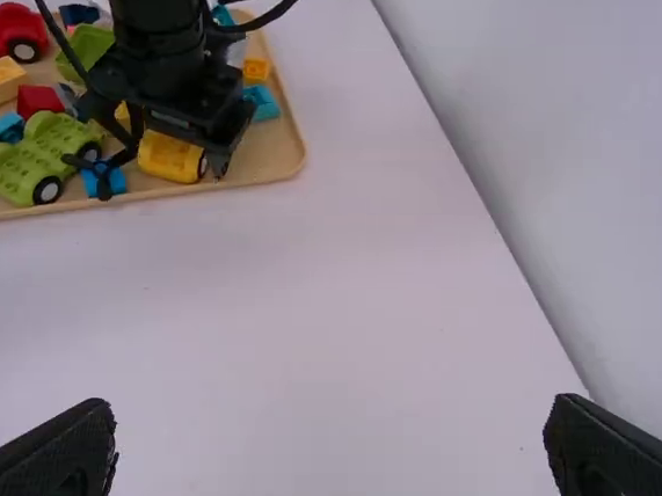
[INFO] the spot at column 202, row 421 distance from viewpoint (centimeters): 33
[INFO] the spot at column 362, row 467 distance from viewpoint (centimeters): 34
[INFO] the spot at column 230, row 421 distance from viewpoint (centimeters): 34
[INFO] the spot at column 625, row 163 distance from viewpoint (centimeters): 37
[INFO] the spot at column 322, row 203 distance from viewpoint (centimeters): 46
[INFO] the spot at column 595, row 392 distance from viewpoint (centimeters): 43
